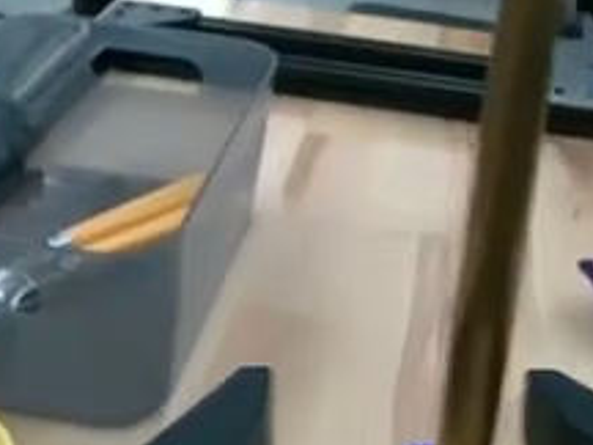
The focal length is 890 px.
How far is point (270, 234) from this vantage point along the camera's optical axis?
1.421ft

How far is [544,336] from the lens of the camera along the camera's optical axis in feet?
1.245

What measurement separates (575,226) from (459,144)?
0.100 meters

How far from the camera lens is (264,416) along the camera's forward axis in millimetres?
92

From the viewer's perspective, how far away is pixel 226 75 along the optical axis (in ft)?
1.409

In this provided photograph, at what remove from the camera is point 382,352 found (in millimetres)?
362

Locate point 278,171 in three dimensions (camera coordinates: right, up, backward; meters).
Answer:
(-0.009, 0.027, -0.489)

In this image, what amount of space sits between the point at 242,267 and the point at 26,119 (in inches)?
5.67

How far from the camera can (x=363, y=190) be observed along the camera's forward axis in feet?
1.567

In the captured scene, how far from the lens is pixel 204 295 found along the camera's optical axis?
0.355m

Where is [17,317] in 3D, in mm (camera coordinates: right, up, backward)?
(-91, -31, -294)

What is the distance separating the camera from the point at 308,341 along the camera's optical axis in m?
0.366

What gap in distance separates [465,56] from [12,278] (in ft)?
1.315

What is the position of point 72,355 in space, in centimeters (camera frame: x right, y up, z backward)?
(-7.5, -4.5, -30.2)

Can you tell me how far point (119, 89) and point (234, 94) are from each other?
7.9cm

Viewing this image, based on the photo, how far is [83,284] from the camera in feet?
0.944

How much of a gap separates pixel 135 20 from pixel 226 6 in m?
0.112

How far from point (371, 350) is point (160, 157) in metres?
0.160
